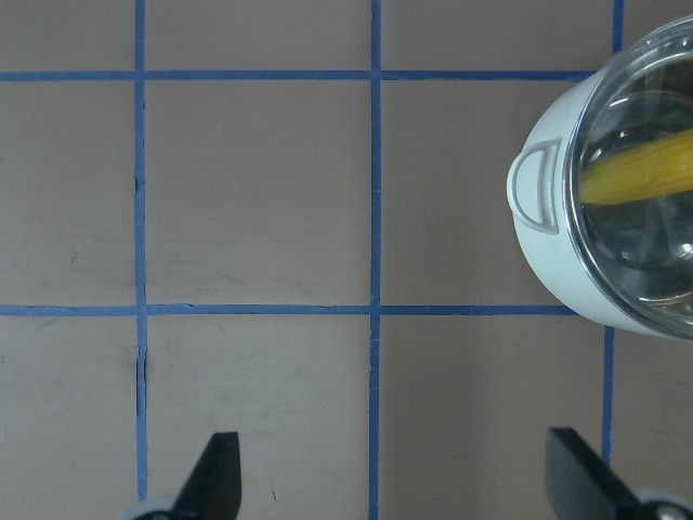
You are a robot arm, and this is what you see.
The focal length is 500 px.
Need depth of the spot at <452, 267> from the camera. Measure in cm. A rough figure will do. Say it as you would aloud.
fifty-one centimetres
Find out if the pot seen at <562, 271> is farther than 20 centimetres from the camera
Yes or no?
yes
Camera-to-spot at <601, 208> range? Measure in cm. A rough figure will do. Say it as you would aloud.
forty-five centimetres
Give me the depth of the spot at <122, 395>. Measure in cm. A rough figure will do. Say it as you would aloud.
fifty-one centimetres
